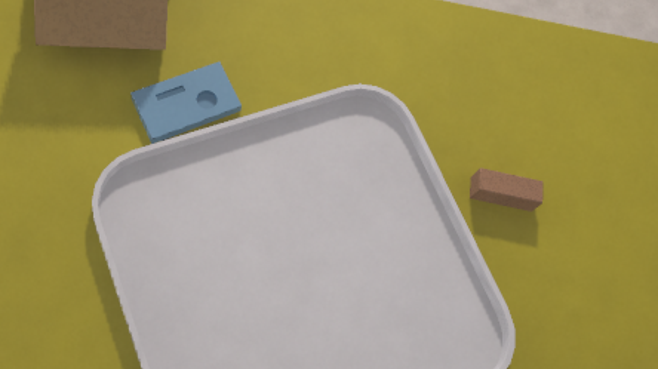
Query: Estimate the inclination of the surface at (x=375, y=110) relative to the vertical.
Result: 89 degrees
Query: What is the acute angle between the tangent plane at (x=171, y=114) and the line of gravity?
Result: 90 degrees
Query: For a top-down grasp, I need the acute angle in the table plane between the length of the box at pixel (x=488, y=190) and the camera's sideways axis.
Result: 8 degrees
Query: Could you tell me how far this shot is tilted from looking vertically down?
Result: 24 degrees
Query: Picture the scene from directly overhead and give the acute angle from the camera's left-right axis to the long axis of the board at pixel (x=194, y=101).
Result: 27 degrees
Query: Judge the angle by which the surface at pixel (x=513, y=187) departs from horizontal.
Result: 1 degree
